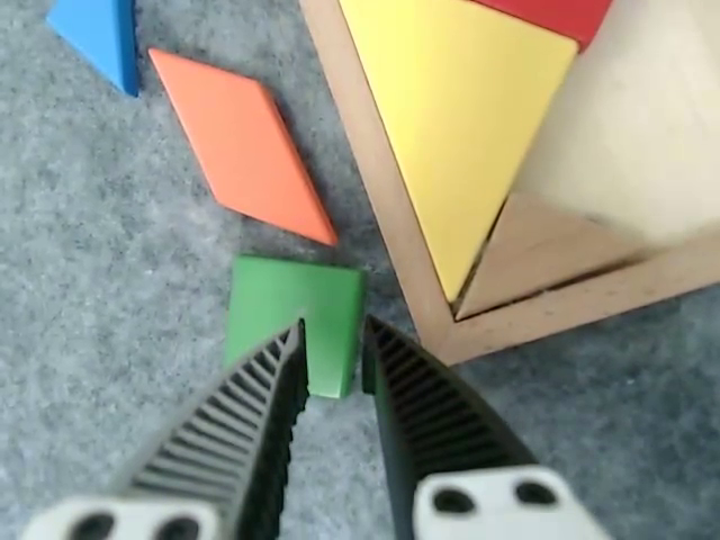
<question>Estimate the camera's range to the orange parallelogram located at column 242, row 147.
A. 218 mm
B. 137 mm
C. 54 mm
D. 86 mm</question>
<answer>B</answer>
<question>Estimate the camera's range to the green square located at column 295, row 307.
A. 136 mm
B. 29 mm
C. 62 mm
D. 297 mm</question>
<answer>A</answer>
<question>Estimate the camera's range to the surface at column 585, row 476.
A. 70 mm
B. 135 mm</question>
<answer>B</answer>
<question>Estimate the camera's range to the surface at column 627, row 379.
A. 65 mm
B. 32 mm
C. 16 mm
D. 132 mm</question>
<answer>D</answer>
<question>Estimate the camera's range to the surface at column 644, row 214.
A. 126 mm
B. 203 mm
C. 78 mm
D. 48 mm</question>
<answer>A</answer>
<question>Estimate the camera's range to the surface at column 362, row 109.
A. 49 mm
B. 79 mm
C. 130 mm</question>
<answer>C</answer>
